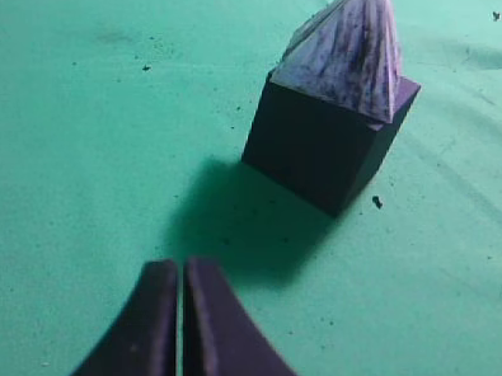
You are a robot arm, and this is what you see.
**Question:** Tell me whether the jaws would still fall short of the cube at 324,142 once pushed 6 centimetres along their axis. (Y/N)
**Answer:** Y

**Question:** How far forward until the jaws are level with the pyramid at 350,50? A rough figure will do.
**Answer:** 16 centimetres

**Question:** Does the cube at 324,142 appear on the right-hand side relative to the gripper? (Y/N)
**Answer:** Y

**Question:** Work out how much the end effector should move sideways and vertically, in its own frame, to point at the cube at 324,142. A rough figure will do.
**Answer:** Right 6 centimetres, down 3 centimetres

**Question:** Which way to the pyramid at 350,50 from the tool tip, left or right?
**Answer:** Right

